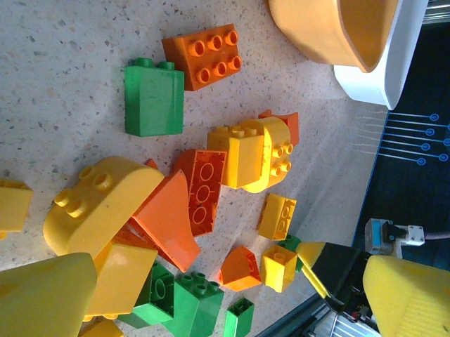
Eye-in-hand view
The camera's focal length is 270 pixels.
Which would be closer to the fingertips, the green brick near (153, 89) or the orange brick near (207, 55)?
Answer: The green brick.
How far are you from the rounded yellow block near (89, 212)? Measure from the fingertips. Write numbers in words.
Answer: Three inches.
